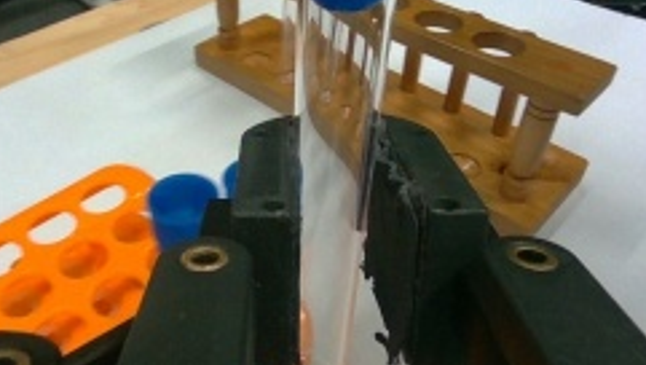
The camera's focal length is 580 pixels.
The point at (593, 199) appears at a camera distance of 31.1 cm.
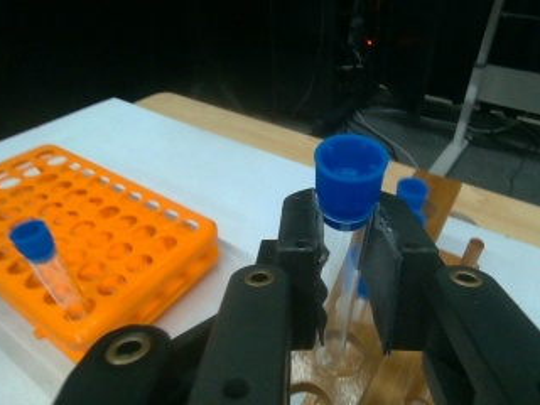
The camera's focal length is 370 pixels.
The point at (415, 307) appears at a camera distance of 7.4 cm.
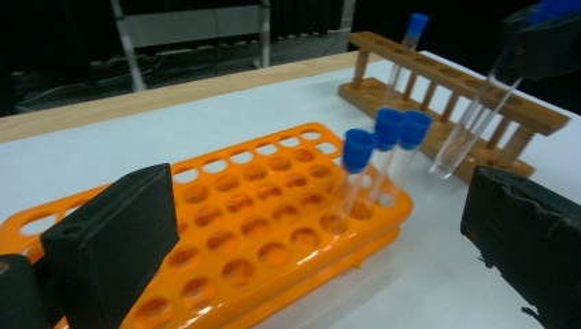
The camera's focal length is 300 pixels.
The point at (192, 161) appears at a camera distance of 22.9 cm.
